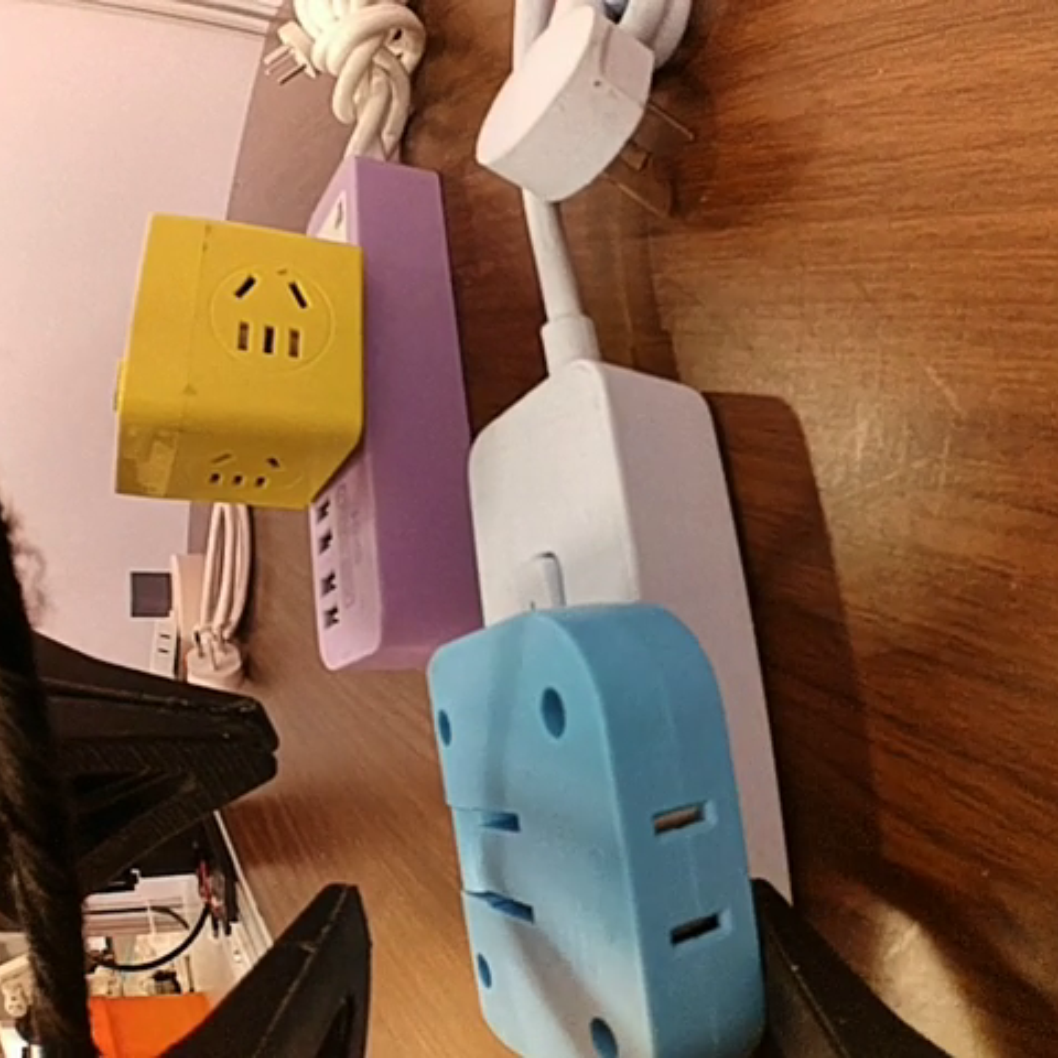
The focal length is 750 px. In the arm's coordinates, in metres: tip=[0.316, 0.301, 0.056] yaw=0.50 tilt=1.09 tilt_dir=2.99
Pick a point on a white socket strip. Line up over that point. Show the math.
White socket strip: at (600, 497)
Going straight down, the gripper lands at: (545, 924)
Error right in the image ≈ -0.002 m
Error up in the image ≈ 0.060 m
Image right, in the arm's axes = (cos(yaw), sin(yaw)) = (cos(0.50), sin(0.50)) = (0.878, 0.479)
Image up, in the arm's axes = (-sin(yaw), cos(yaw)) = (-0.479, 0.878)
Move = error right · image right + error up · image up = -0.002 · (0.878, 0.479) + 0.060 · (-0.479, 0.878) = (-0.030, 0.052) m
New position = tip + move = (0.316, 0.301) + (-0.030, 0.052) = (0.286, 0.353) m
Length of the move = √((-0.030)² + 0.052²) = 0.060 m
Already lined up (within 0.02 m)? 0.060 ≥ 0.02, so no
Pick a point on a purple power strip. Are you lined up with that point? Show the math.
Purple power strip: at (393, 441)
Going straight down, the gripper lands at: (545, 924)
Error right in the image ≈ -0.088 m
Error up in the image ≈ 0.090 m
Image right, in the arm's axes = (cos(yaw), sin(yaw)) = (cos(0.50), sin(0.50)) = (0.878, 0.479)
Image up, in the arm's axes = (-sin(yaw), cos(yaw)) = (-0.479, 0.878)
Move = error right · image right + error up · image up = -0.088 · (0.878, 0.479) + 0.090 · (-0.479, 0.878) = (-0.120, 0.037) m
New position = tip + move = (0.316, 0.301) + (-0.120, 0.037) = (0.196, 0.338) m
Length of the move = √((-0.120)² + 0.037²) = 0.126 m
Lined up (within 0.02 m)? 0.126 ≥ 0.02, so no
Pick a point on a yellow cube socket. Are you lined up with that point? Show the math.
Yellow cube socket: at (247, 355)
Going straight down, the gripper lands at: (545, 924)
Error right in the image ≈ -0.082 m
Error up in the image ≈ 0.105 m
Image right, in the arm's axes = (cos(yaw), sin(yaw)) = (cos(0.50), sin(0.50)) = (0.878, 0.479)
Image up, in the arm's axes = (-sin(yaw), cos(yaw)) = (-0.479, 0.878)
Move = error right · image right + error up · image up = -0.082 · (0.878, 0.479) + 0.105 · (-0.479, 0.878) = (-0.122, 0.053) m
New position = tip + move = (0.316, 0.301) + (-0.122, 0.053) = (0.194, 0.354) m
Length of the move = √((-0.122)² + 0.053²) = 0.133 m
Lined up (within 0.02 m)? 0.133 ≥ 0.02, so no
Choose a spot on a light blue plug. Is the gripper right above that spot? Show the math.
Light blue plug: at (589, 818)
Going straight down, the gripper lands at: (545, 924)
Error right in the image ≈ 0.019 m
Error up in the image ≈ 0.019 m
Image right, in the arm's axes = (cos(yaw), sin(yaw)) = (cos(0.50), sin(0.50)) = (0.878, 0.479)
Image up, in the arm's axes = (-sin(yaw), cos(yaw)) = (-0.479, 0.878)
Move = error right · image right + error up · image up = 0.019 · (0.878, 0.479) + 0.019 · (-0.479, 0.878) = (0.008, 0.026) m
New position = tip + move = (0.316, 0.301) + (0.008, 0.026) = (0.324, 0.327) m
Length of the move = √(0.008² + 0.026²) = 0.027 m
Lined up (within 0.02 m)? 0.027 ≥ 0.02, so no
